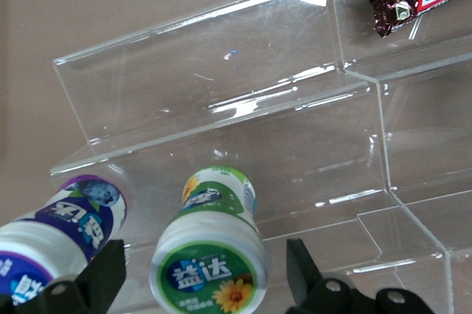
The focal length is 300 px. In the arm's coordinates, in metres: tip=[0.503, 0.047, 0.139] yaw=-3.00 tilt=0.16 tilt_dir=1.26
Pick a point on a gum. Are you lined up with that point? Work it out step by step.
Gum: pixel (204, 248)
Spot straight below the gripper: (208, 244)
Gap right in the picture: about 0.002 m
Gap up in the picture: about 0.013 m
Picture right, in the arm's axes = (cos(yaw), sin(yaw)) = (cos(-3.00), sin(-3.00)) = (-0.990, -0.141)
Picture up, in the arm's axes = (-sin(yaw), cos(yaw)) = (0.141, -0.990)
Move = gap right * picture right + gap up * picture up = 0.002 * (-0.990, -0.141) + 0.013 * (0.141, -0.990) = (0.000, -0.013) m
Goal = tip + move = (0.503, 0.047) + (0.000, -0.013) = (0.503, 0.034) m
Distance to move = sqrt(0.000^2 + (-0.013)^2) = 0.013 m
Lined up (within 0.02 m)? 0.013 < 0.02, so yes
